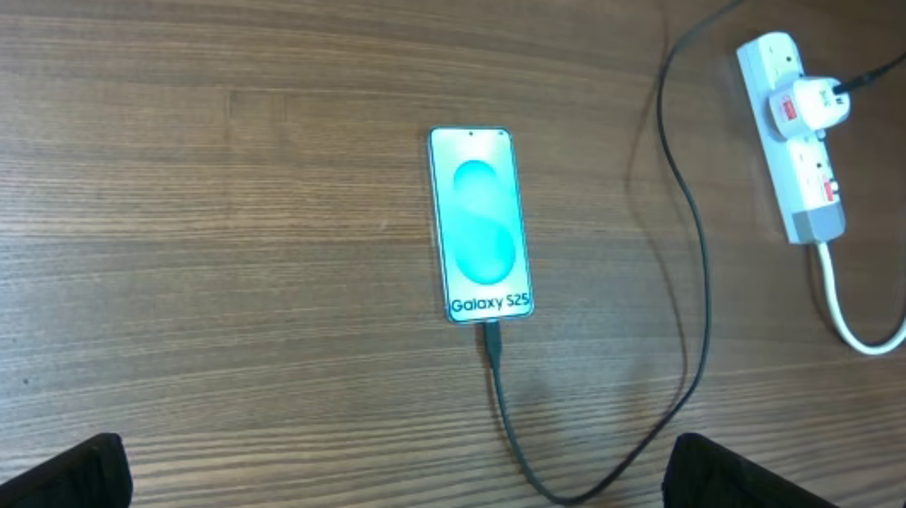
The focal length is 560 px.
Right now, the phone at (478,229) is 327 millimeters from the gripper tips.
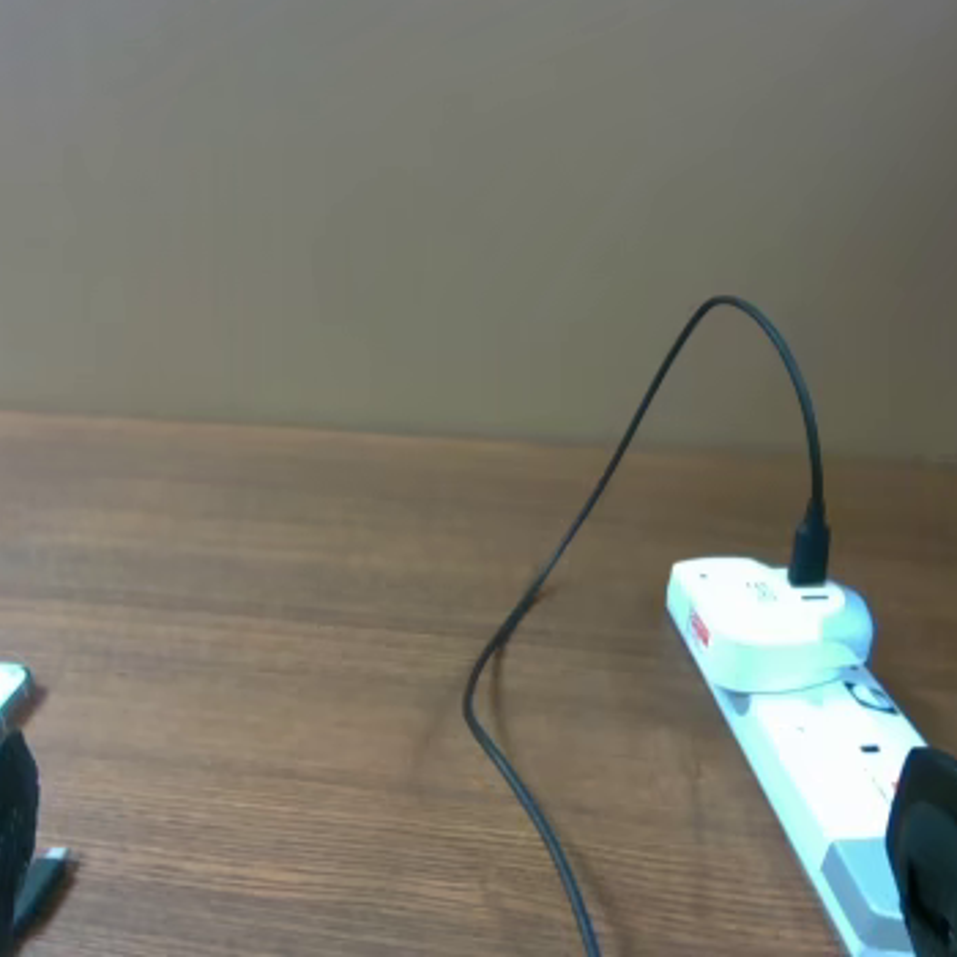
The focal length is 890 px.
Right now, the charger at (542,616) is 355 millimeters from the gripper tips.
